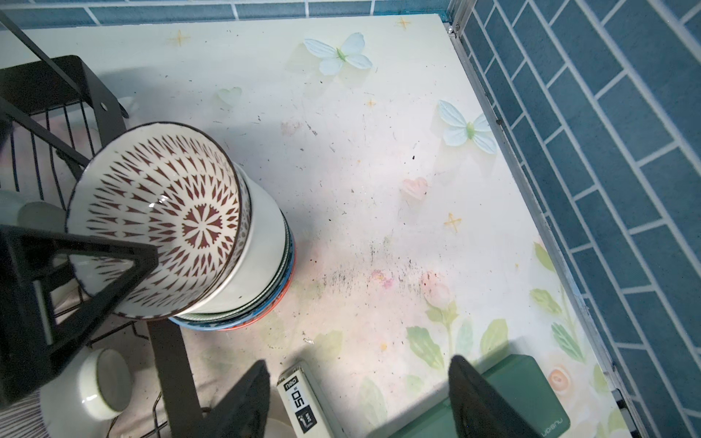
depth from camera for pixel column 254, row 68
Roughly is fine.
about 38 centimetres

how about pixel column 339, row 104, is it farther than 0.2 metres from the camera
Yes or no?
yes

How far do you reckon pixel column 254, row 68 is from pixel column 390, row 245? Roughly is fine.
about 33 centimetres

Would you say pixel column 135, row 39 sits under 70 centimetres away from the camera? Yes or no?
yes

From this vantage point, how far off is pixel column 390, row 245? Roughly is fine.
about 31 centimetres

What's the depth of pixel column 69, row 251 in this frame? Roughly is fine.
about 12 centimetres

